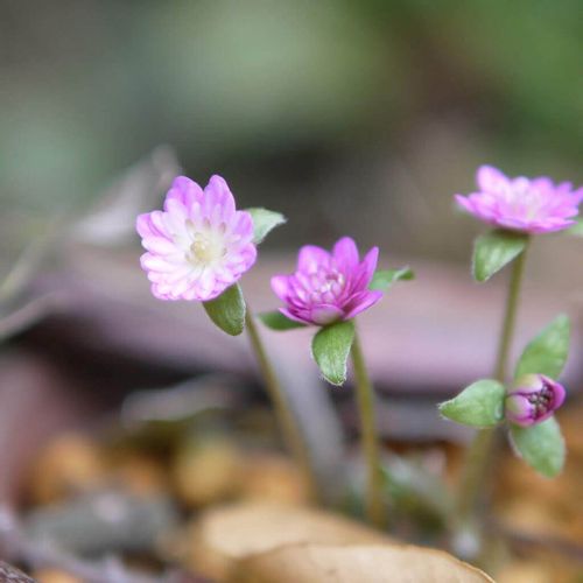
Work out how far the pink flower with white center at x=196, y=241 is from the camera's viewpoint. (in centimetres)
Estimated at 19.7 cm.
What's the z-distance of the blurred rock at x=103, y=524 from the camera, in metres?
Somewhere near 0.247 m.
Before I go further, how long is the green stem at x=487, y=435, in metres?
Probably 0.044 m.
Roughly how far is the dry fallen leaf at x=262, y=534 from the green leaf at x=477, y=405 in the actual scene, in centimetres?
That's roughly 4.2 cm.
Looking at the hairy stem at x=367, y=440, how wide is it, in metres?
About 0.002 m, judging by the image.
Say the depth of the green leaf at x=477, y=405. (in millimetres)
That's 198 mm.
